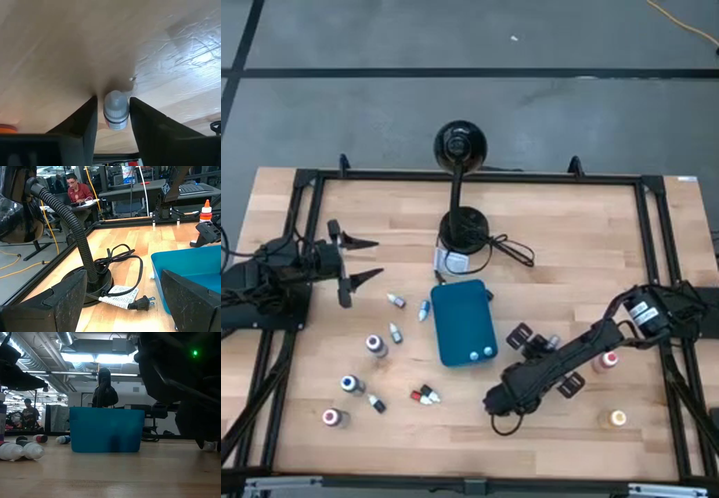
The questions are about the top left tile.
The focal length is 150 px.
the pale-capped bottle at (115, 109) range from camera: 9.6 centimeters
the spot at (39, 107) distance from lens: 10.5 centimeters
point-to-point distance the pale-capped bottle at (115, 109)–the spot at (115, 40): 4.8 centimeters
sensor-to-spot at (191, 63) distance: 8.8 centimeters
distance camera to the spot at (76, 46): 6.1 centimeters
